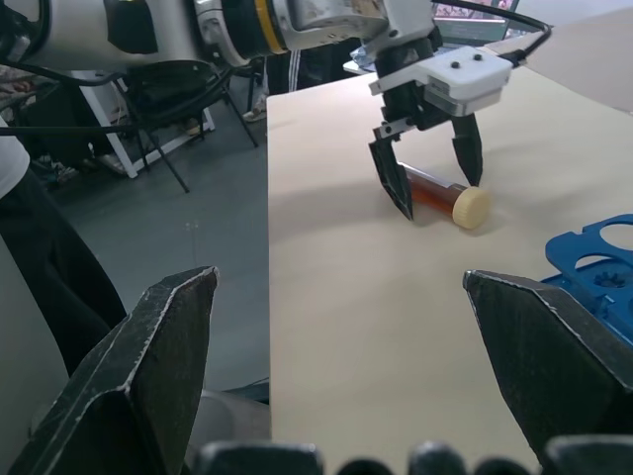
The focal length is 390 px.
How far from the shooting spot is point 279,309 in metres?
0.307

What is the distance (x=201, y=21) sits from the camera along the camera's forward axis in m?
0.285

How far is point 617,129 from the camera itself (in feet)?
1.288

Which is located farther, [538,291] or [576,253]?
[576,253]

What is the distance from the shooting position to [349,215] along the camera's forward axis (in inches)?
14.80

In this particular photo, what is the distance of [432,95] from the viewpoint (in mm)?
285

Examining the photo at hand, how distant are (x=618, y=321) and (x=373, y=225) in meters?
0.197

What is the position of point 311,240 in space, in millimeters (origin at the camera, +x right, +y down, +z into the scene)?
(0, 4, 361)

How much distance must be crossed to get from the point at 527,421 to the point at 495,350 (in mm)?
16

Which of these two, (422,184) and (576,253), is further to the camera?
(422,184)

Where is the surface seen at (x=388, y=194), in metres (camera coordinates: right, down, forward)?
(0.076, -0.042, 0.387)

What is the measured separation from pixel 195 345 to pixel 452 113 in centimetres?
25.4

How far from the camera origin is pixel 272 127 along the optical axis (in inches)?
23.25

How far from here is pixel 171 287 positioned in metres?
0.078

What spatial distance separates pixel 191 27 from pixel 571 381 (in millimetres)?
314

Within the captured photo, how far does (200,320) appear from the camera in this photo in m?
0.087

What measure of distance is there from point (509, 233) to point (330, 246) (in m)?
0.148

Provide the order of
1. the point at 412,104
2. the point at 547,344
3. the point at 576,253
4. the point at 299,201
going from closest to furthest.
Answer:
the point at 547,344 → the point at 576,253 → the point at 412,104 → the point at 299,201

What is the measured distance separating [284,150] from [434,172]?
209mm

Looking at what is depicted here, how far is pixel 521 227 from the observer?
12.42 inches

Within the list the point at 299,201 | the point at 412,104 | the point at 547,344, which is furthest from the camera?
the point at 299,201

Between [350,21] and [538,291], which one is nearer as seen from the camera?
[538,291]

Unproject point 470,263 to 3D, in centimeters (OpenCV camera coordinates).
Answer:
(12.1, 2.0, 29.7)
